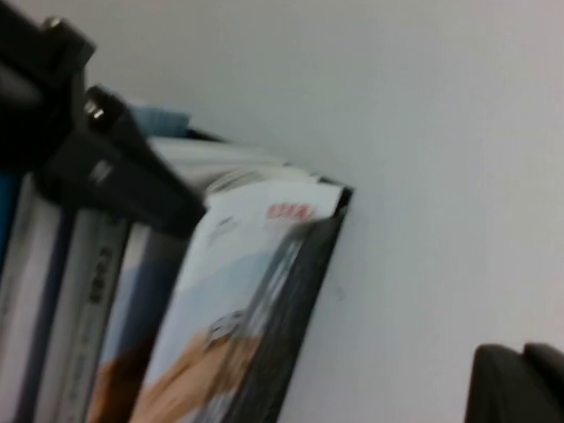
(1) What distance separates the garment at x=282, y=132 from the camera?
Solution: I can't see the garment here.
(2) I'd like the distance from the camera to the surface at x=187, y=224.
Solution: roughly 12.1 inches
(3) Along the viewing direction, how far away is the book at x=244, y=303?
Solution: roughly 16.5 inches
